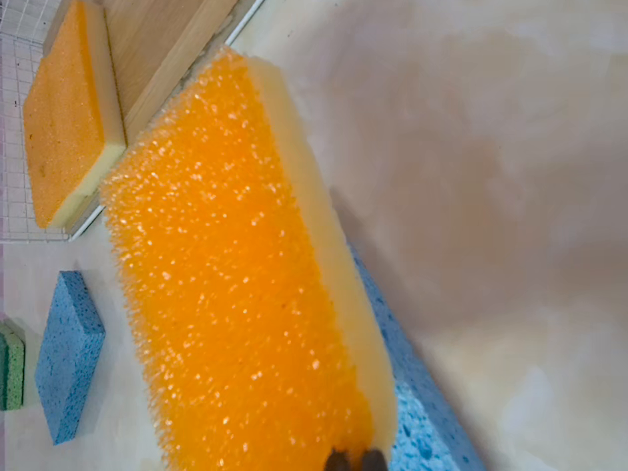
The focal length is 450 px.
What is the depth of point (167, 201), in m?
0.133
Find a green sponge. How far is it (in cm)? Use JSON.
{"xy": [1, 372], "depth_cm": 49.4}
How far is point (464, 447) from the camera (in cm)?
14.8
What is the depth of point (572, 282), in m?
0.133
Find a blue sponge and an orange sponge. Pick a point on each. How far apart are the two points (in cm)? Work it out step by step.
Blue sponge: pixel (72, 333), depth: about 36.2 cm
Orange sponge: pixel (255, 325), depth: about 11.2 cm
Offset across the image: about 21.0 cm
Depth offset = 36.2 - 11.2 = 25.0 cm
Distance = sqrt(offset across the image^2 + depth offset^2) = sqrt(21.0^2 + 25.0^2) = 32.6 cm
